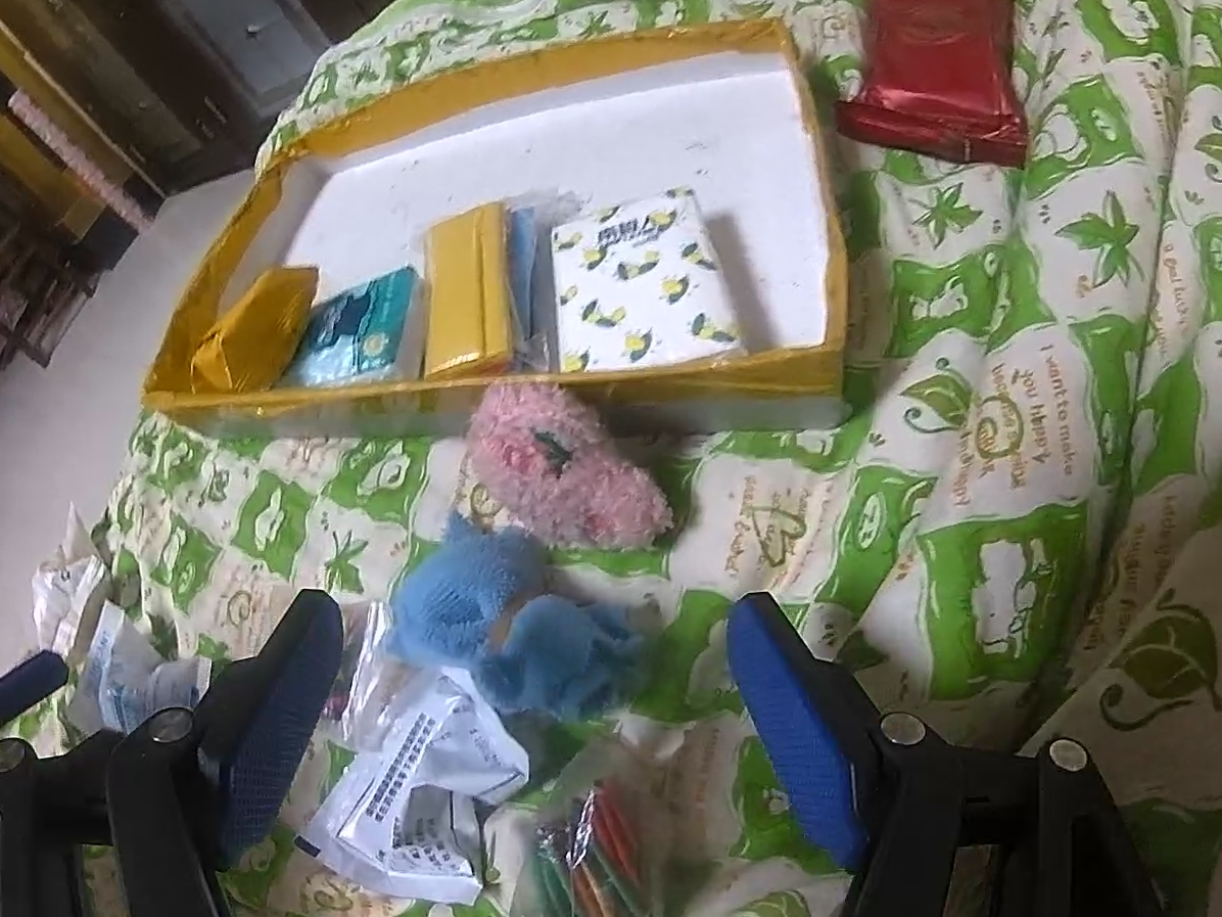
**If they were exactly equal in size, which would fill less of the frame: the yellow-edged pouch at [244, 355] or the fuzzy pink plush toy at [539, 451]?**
the yellow-edged pouch

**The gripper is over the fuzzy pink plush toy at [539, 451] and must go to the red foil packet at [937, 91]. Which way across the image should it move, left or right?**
right

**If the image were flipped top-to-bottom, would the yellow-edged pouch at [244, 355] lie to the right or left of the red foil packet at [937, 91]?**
left

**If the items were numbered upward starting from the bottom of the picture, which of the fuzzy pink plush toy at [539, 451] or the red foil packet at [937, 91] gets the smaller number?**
the fuzzy pink plush toy

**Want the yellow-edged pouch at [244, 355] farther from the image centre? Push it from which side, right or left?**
right

